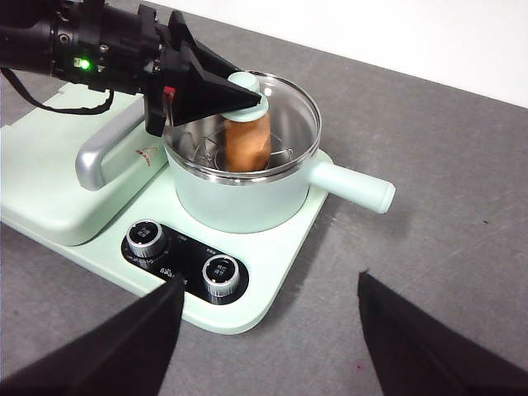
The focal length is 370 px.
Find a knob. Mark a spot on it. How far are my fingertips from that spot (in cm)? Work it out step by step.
Where the fingertips would meet: pixel (273, 286), depth ~ 12.3 cm
Knob: pixel (220, 272), depth ~ 33.6 cm
Forward = object depth - fingertip depth = 33.6 - 12.3 = 21.3 cm
Right of the fingertips ~ -4.6 cm
Down from the fingertips ~ 3.9 cm
Straight-line distance = sqrt(forward**2 + right**2 + down**2) = sqrt(21.3**2 + (-4.6)**2 + 3.9**2) = 22.1 cm
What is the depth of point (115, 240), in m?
0.37
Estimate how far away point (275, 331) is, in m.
0.38
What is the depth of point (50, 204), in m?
0.36
